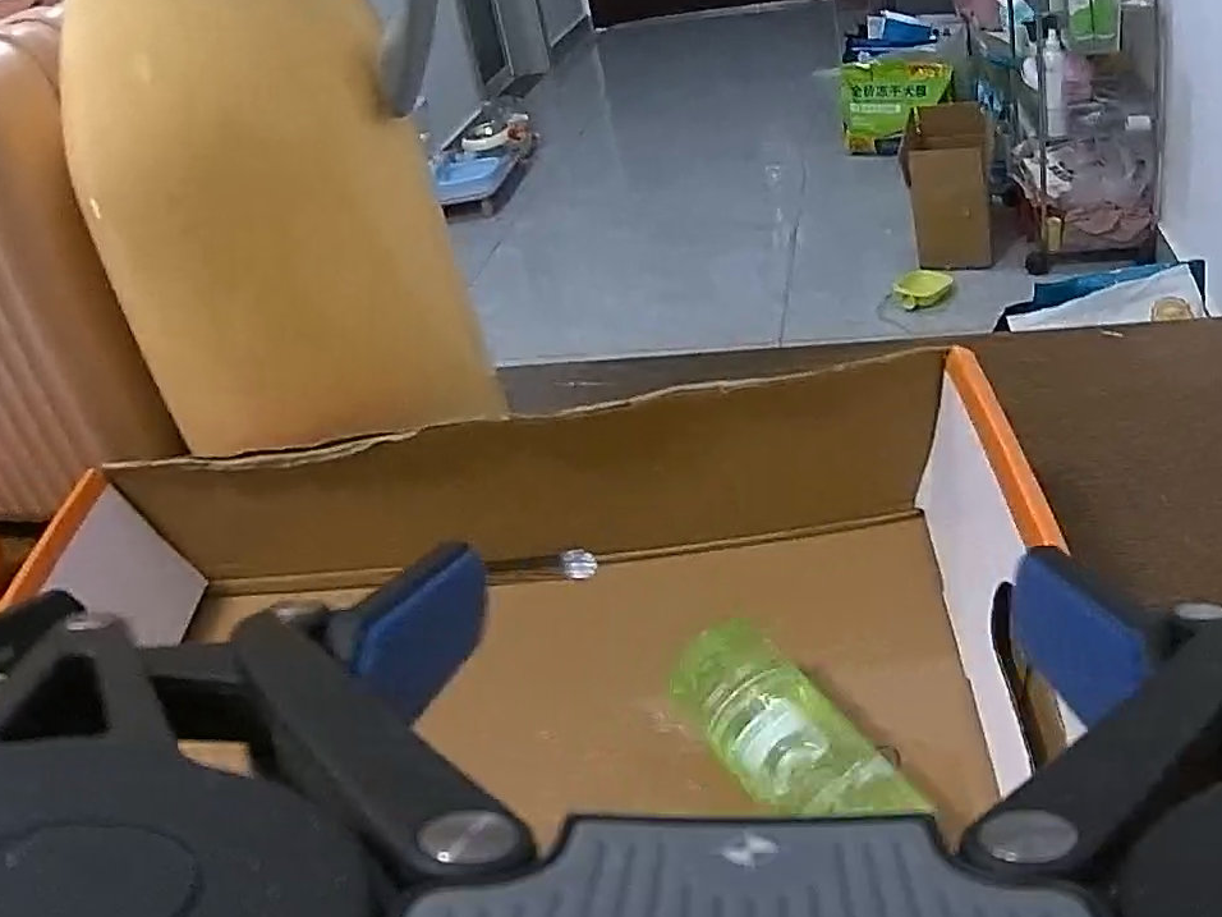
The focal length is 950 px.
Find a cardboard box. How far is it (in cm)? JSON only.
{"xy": [945, 157], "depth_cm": 195.3}
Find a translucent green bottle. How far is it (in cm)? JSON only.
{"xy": [789, 746], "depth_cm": 22.4}
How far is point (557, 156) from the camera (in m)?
3.134
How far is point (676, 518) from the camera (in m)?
0.330
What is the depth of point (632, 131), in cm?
322.1
